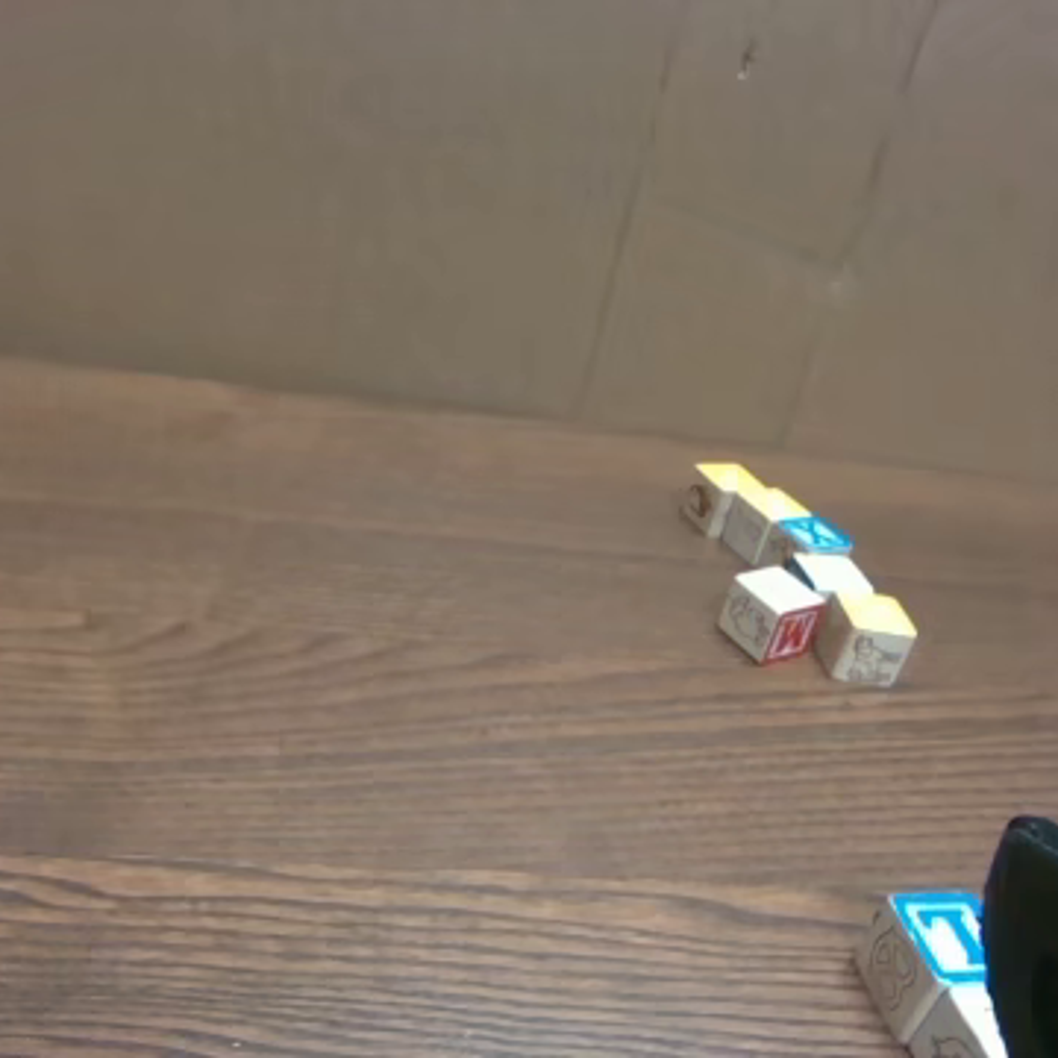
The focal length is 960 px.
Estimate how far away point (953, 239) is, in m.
0.596
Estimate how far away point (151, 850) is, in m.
0.292
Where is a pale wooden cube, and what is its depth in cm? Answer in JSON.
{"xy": [868, 636], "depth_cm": 41.7}
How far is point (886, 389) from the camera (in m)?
0.646
